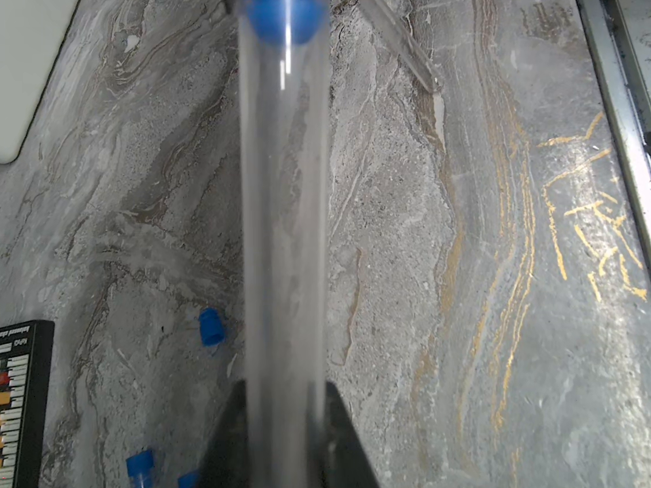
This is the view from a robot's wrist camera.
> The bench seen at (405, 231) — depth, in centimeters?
Roughly 25.9 centimetres from the viewpoint.
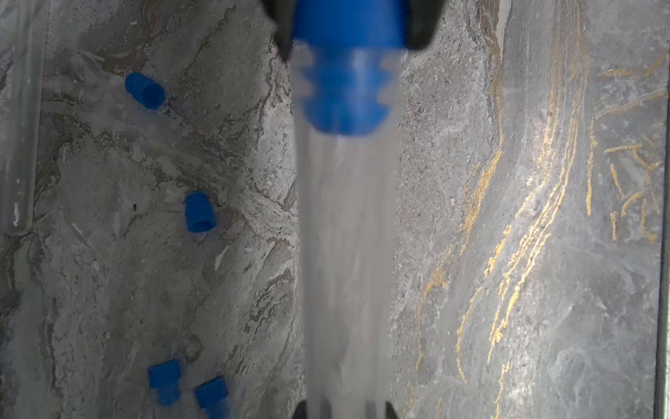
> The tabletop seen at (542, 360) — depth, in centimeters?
Roughly 18.5 centimetres from the viewpoint.
